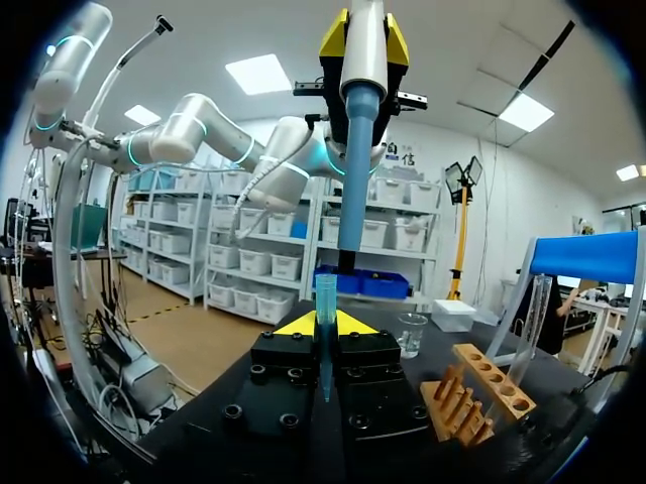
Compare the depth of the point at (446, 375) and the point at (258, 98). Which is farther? The more distant is the point at (258, 98).
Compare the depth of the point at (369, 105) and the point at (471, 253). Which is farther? The more distant is the point at (471, 253).
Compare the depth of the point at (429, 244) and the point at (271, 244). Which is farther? The more distant is the point at (271, 244).
